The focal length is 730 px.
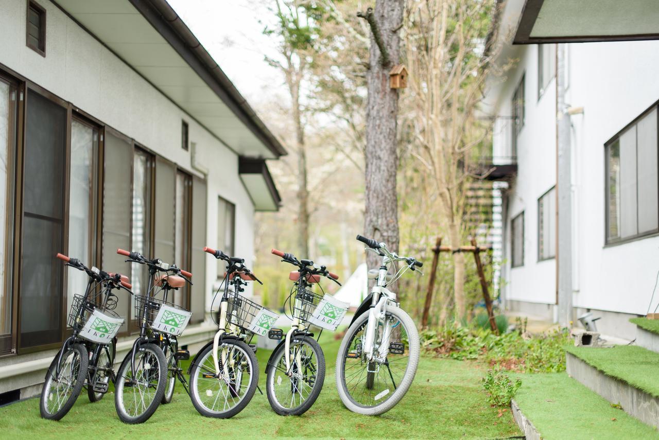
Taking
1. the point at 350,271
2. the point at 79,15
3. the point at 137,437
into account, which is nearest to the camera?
the point at 137,437

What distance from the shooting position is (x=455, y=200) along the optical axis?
11.2 m

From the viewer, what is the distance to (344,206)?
35594 millimetres

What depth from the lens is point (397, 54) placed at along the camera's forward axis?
332 inches

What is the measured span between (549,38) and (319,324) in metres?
3.04

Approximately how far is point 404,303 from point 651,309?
4.26 metres

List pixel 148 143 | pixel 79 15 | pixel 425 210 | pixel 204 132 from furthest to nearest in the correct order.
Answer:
pixel 425 210 → pixel 204 132 → pixel 148 143 → pixel 79 15

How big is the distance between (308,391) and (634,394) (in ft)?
6.78

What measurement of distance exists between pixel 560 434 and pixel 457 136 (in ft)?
27.7

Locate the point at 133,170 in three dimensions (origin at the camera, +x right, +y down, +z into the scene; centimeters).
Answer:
(-205, -52, 762)

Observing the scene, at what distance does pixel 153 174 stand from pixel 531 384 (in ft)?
15.9

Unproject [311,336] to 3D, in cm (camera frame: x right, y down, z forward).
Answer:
(-13, 81, 509)

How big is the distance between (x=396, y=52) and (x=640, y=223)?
10.8 feet

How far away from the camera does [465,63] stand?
15266 mm

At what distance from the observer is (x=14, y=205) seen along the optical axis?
5.19 metres

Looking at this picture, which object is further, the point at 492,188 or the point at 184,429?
the point at 492,188

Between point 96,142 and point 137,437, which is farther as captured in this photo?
point 96,142

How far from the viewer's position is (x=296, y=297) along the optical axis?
16.9 ft

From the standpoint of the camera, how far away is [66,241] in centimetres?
591

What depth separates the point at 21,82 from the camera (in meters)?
5.30

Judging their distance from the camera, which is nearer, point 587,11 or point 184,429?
point 184,429

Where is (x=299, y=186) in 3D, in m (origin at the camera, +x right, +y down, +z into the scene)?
(-0.84, -0.93, 20.23)

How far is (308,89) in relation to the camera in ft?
60.5
